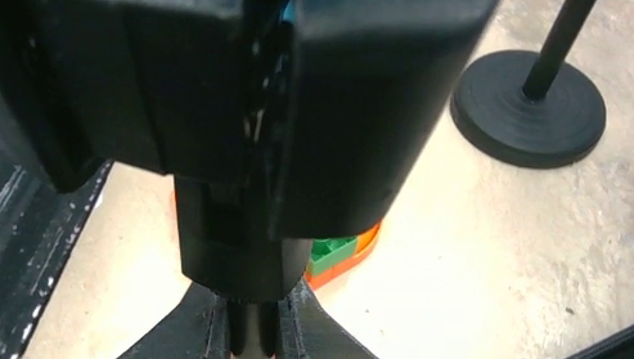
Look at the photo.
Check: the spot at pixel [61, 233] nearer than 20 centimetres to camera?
nope
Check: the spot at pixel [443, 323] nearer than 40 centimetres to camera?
yep
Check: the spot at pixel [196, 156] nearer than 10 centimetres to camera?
yep
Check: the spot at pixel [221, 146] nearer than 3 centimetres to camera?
nope
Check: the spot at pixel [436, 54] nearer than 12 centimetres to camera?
yep
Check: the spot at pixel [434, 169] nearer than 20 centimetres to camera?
nope
